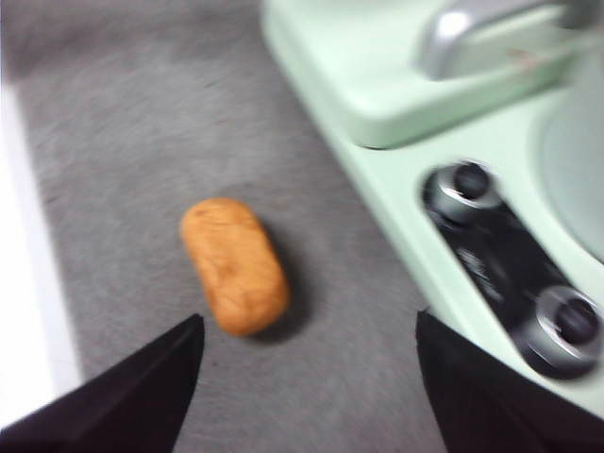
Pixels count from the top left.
Q: What's the planar correction from the current tool axis to the chrome handle at (464,16)? Reply in plain English.
A: The lateral and vertical move bringing the gripper in line with the chrome handle at (464,16) is 8.5 centimeters right and 9.4 centimeters up.
Q: If the hand keeps moving straight where it points, how far until the fingertips are level with the chrome handle at (464,16)? Reply in plain English.
A: The gripper's remaining advance to be level with the chrome handle at (464,16) is 15.7 centimeters.
Q: How far from the tips of my gripper is the potato at (227,243)? Reply in plain English.
A: The gap between the jaw tips and the potato at (227,243) is about 14.1 centimeters.
